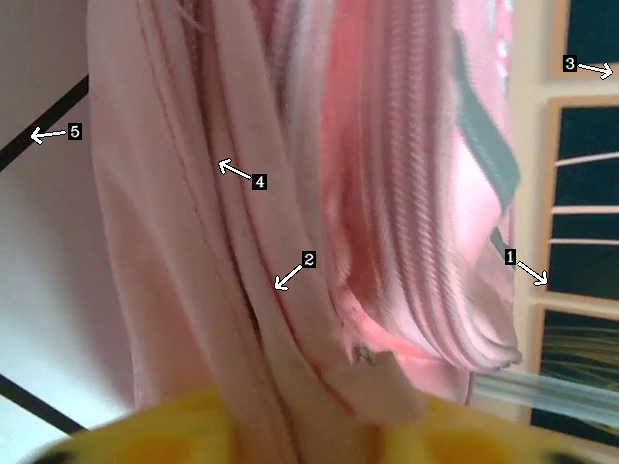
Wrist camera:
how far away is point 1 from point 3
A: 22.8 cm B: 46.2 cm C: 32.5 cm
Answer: C
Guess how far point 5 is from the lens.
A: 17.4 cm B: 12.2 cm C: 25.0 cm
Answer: B
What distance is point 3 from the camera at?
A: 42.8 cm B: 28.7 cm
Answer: A
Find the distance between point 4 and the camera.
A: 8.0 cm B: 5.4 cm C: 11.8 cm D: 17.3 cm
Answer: A
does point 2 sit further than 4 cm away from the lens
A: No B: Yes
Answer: B
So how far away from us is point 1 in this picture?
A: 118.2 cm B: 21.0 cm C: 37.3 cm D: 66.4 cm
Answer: D
